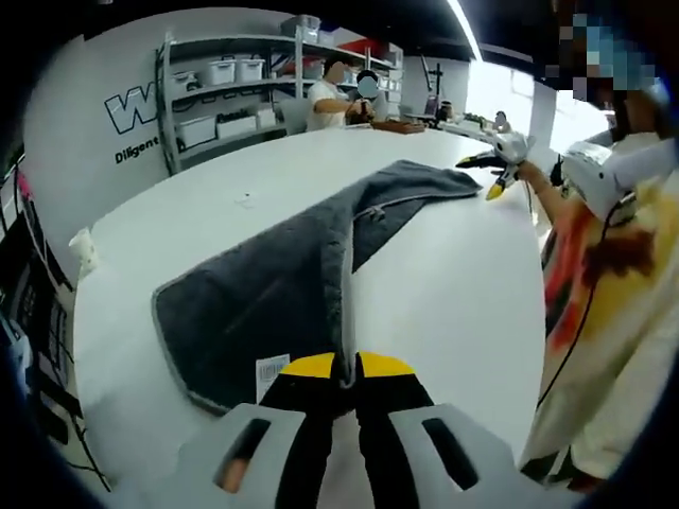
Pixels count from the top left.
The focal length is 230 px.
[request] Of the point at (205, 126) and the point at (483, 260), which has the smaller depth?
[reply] point at (483, 260)
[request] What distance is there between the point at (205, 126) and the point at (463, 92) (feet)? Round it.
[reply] 18
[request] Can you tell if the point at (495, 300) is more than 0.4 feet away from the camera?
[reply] yes
